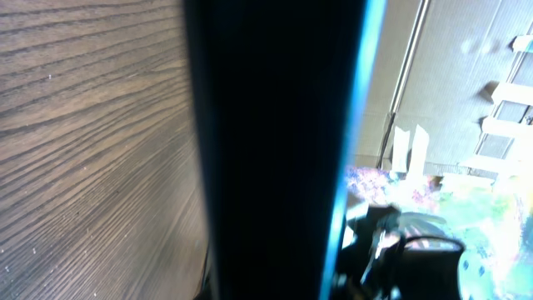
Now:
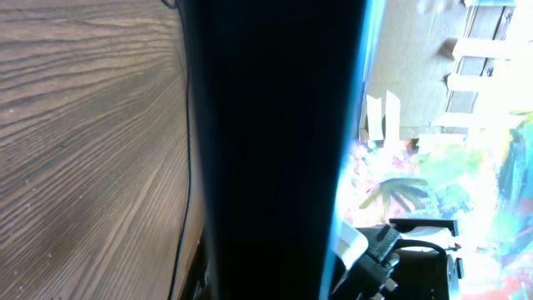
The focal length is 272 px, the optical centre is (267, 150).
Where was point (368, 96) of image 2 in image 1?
[397, 127]
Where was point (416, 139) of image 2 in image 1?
[441, 177]
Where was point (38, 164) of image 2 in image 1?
[97, 212]
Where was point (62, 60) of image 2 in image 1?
[128, 112]
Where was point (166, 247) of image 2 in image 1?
[187, 270]
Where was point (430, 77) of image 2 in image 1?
[464, 117]
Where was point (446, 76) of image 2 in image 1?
[482, 118]
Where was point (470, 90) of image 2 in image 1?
[505, 135]
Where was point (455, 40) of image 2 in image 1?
[496, 83]
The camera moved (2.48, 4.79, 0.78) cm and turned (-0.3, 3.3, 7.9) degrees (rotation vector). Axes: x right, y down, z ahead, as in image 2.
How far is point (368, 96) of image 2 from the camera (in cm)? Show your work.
In image 1: (397, 127)
Lens distortion: small
Without the rotation = (397, 127) rotated by (0.3, -3.3, -7.9) degrees = (374, 110)
Shift in y = 110 - 96 = 14 px
Pixels from centre = 110 - 150 = -40 px
Depth = (focal length * move down - pixels from centre * move ahead) / shift = (272 * 4.79 - (-40) * 0.78) / 14 = (1302.88 - (-31.2)) / 14 = 1334.08 / 14 = 95.3 cm
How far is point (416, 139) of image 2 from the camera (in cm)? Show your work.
In image 1: (441, 177)
Lens distortion: small
Without the rotation = (441, 177) rotated by (0.3, -3.3, -7.9) degrees = (422, 152)
Shift in y = 152 - 139 = 13 px
Pixels from centre = 152 - 150 = 2 px
Depth = (focal length * move down - pixels from centre * move ahead) / shift = (272 * 4.79 - 2 * 0.78) / 13 = (1302.88 - 1.56) / 13 = 1301.32 / 13 = 100.1 cm
